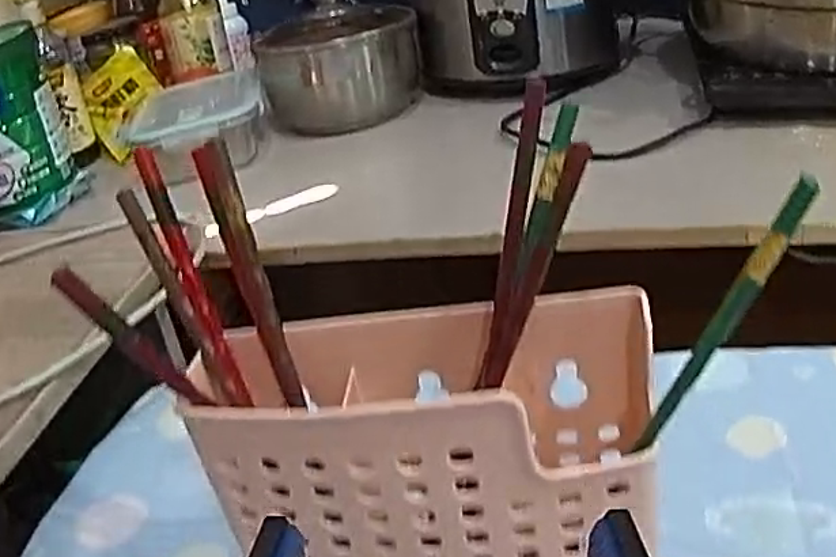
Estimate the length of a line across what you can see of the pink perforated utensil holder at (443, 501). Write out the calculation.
Actual size ≈ 17.4 cm
Edge pixels: (223, 507), (652, 462)
Size in pixels = √((652 - 223)² + (507 - 462)²) = 431 px
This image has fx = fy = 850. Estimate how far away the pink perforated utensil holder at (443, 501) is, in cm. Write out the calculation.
Depth = focal length · actual size / size in pixels = 850 · 17.4 / 431 = 34.3 cm
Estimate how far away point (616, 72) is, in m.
0.956
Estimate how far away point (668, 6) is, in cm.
108.7
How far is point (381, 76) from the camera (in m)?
0.872
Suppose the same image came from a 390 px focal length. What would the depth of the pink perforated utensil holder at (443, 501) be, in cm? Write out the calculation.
Depth = focal length · actual size / size in pixels = 390 · 17.4 / 431 = 15.7 cm
